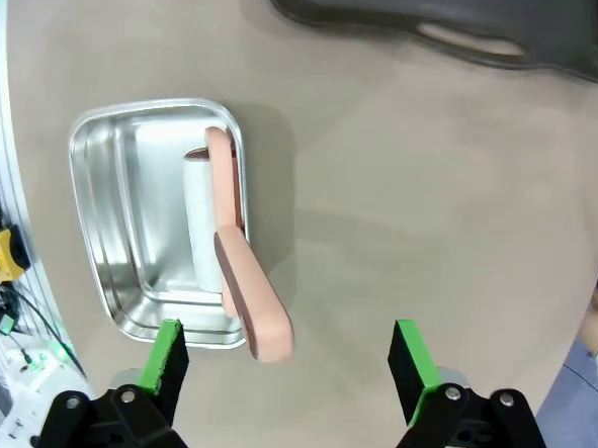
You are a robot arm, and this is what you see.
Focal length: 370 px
please estimate depth for the handle at [249, 290]
Reply in plain English.
The handle at [249, 290] sits about 155 millimetres away.
Please determine whether the surface at [276, 392] is closer to the camera than the surface at [73, 176]. True or false?
False
Let me know the depth of the surface at [311, 282]. Reply in plain English.
Estimated at 309 millimetres.
How far apart, point to point, are the handle at [249, 290] and the surface at [311, 282]? Reply in plain English.
Looks like 158 millimetres.
